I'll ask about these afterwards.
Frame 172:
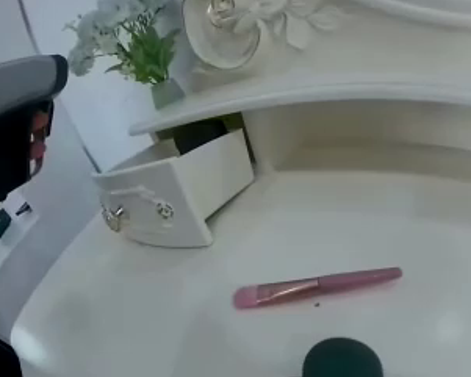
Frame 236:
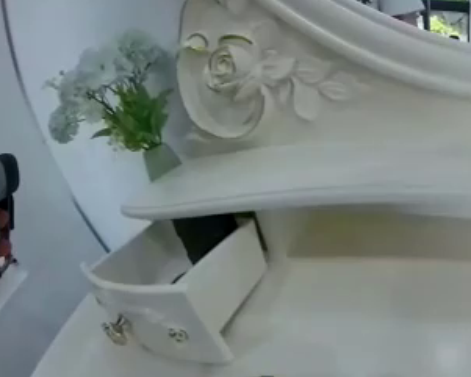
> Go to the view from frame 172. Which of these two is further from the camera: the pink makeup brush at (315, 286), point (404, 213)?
point (404, 213)
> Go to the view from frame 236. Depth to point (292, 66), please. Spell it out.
twenty-four centimetres
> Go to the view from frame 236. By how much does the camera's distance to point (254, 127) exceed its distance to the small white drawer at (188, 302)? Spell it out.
fifteen centimetres
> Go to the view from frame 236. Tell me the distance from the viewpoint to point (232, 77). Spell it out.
twenty-six centimetres
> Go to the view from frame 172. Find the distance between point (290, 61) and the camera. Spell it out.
twenty-nine centimetres
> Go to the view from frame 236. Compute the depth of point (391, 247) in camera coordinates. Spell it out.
nineteen centimetres
